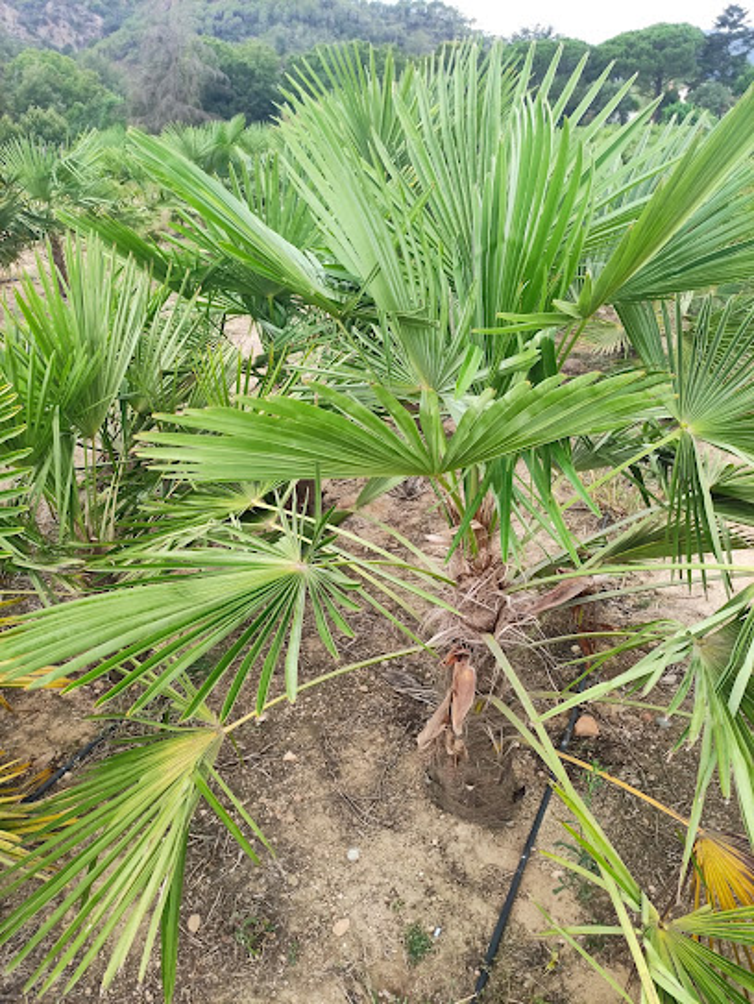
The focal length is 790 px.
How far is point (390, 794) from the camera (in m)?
1.780
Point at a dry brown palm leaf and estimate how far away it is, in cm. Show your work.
Location: (453, 703)
Edges: (427, 747), (468, 651)
Size in pixels = sqrt((468 - 427)^2 + (747 - 651)^2) = 104 px
True size ≈ 18.9 cm
Depth = focal length * true size / size in pixels = 790 * 18.9 / 104 = 143.6 cm
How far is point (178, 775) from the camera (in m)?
1.252
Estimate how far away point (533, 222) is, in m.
1.130
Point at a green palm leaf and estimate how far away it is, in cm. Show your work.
Location: (379, 444)
Edges: (146, 455), (653, 404)
Size in pixels = sqrt((653 - 146)^2 + (455 - 404)^2) = 510 px
True size ≈ 62.0 cm
Depth = focal length * true size / size in pixels = 790 * 62.0 / 510 = 96.0 cm
